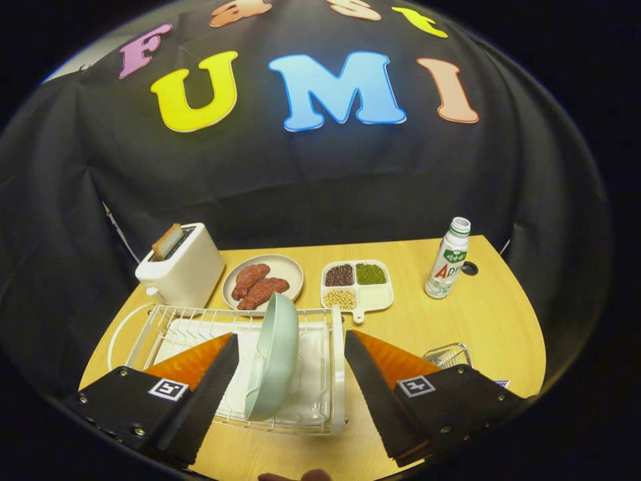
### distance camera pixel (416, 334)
13.8 in.

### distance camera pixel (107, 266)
22.7 in.

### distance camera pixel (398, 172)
23.2 in.

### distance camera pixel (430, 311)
15.4 in.

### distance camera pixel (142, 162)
20.3 in.

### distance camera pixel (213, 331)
14.2 in.

